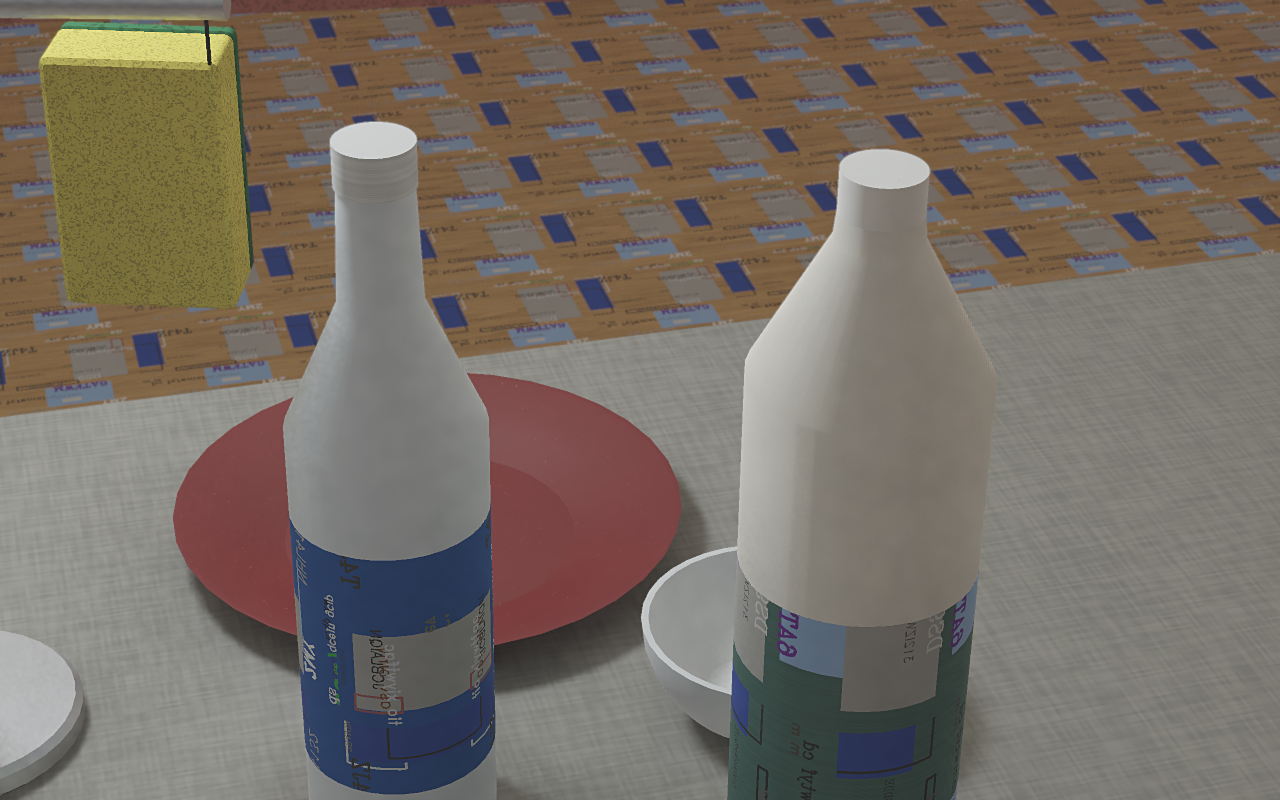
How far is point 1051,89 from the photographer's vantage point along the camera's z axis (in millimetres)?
3698

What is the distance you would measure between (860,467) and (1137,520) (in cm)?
41.0

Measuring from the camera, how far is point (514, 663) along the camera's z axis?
112.3 cm

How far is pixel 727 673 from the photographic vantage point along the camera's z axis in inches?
43.76

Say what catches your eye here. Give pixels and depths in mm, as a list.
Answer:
- bottle (860, 512): 863 mm

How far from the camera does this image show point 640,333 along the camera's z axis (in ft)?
10.063

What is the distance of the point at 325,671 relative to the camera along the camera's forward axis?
964 millimetres

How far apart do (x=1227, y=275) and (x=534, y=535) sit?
18.60 inches

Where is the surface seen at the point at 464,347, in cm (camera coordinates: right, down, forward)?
(-21.0, -6.3, 303.3)

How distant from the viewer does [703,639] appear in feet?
3.660

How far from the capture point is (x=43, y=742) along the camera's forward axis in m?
1.050

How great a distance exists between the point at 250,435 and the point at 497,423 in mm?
123

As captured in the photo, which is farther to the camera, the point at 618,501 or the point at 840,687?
the point at 618,501

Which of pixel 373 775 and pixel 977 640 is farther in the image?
pixel 977 640

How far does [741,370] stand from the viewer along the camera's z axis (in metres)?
1.344

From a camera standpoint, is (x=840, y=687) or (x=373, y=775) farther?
(x=373, y=775)

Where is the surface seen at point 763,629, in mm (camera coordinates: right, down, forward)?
(44, 82, 910)

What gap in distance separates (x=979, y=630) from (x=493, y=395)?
0.285 m
